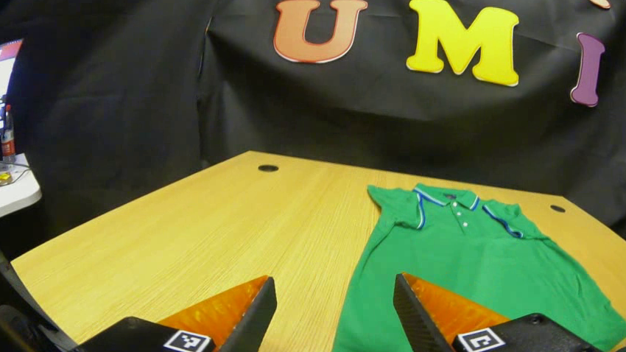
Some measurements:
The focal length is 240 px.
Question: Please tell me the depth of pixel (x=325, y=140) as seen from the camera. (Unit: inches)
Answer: About 29.9 in.

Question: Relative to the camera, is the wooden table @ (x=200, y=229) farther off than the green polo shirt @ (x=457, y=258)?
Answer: Yes.

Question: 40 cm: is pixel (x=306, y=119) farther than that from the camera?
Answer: Yes.

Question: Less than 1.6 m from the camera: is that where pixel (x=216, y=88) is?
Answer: Yes.

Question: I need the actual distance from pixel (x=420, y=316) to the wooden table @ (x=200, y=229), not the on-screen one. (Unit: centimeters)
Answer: About 34.8 cm.

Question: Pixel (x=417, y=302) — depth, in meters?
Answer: About 0.097 m.

